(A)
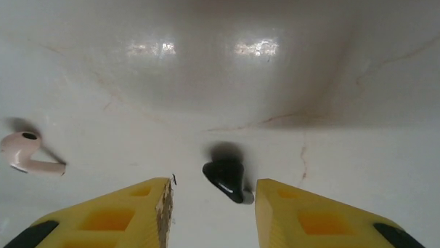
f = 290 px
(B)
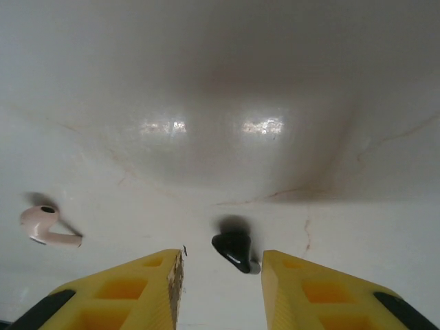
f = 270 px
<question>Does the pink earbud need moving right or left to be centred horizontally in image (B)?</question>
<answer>right</answer>
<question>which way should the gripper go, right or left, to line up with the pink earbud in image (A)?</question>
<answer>left</answer>
